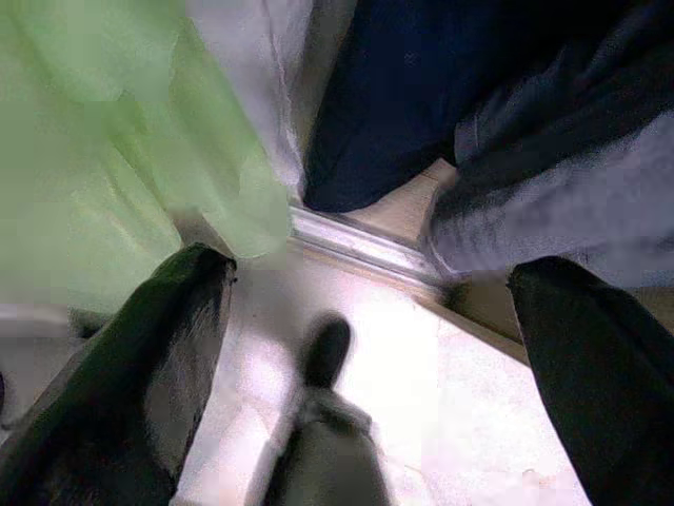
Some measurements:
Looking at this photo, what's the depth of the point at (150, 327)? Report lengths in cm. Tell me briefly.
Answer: Seen from the camera, the point at (150, 327) lies at a depth of 6.5 centimeters.
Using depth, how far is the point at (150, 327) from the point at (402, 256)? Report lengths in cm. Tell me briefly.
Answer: The Euclidean distance from the point at (150, 327) to the point at (402, 256) measures 57.8 centimeters.
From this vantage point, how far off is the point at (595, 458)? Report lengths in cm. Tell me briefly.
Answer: The point at (595, 458) lies at roughly 7.1 centimeters from the camera.
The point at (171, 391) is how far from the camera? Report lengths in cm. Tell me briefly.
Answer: The point at (171, 391) lies at roughly 6.7 centimeters from the camera.
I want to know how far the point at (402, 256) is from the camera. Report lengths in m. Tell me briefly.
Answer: Seen from the camera, the point at (402, 256) lies at a depth of 0.629 meters.
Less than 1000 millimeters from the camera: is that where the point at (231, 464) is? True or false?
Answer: true
